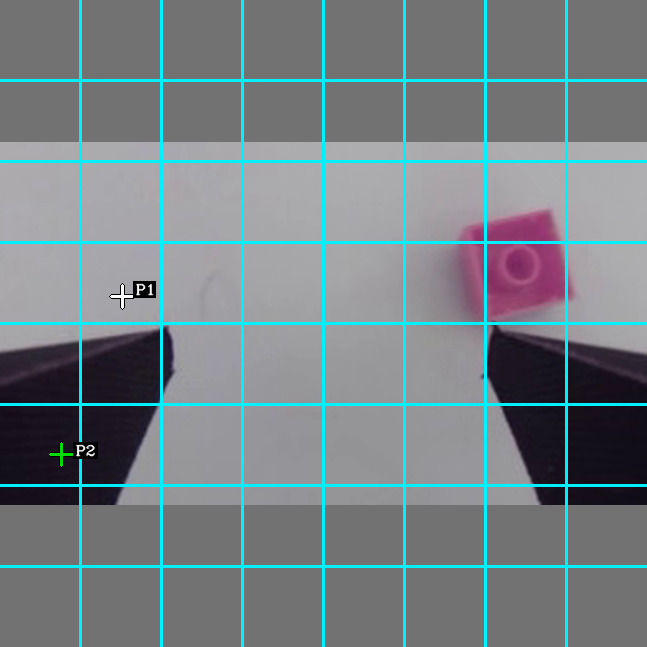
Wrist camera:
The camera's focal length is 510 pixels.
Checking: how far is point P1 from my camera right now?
193 millimeters
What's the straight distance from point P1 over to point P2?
134 millimeters
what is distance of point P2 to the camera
69 millimeters
